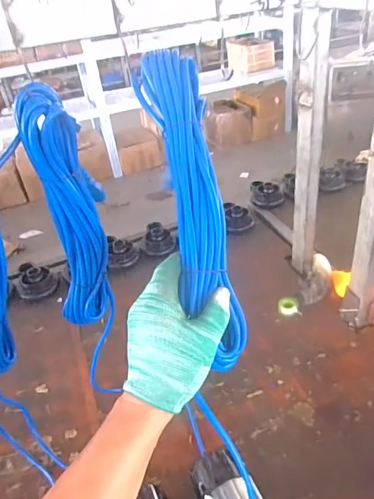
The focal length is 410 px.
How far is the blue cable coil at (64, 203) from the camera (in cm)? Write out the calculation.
Edges: (35, 81), (94, 323)
Actual size ≈ 32.7 cm
Apparent size = √((94 - 35)² + (323 - 81)²) = 249 px
Depth = focal length · actual size / apparent size = 410 · 32.7 / 249 = 53.8 cm
